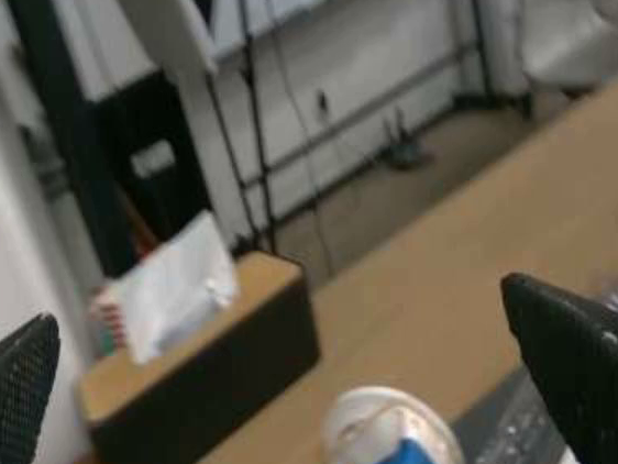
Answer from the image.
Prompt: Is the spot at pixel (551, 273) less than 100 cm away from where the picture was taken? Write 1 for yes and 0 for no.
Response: 1

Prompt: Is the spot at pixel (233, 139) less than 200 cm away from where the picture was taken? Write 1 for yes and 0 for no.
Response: 0

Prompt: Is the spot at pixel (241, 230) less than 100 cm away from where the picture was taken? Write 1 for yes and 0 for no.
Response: 0

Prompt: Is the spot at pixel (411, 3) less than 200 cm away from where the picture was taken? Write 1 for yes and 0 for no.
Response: 0

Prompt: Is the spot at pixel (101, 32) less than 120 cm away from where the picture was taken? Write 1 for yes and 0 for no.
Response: 0

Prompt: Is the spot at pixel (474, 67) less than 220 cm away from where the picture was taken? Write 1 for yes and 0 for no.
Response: 0

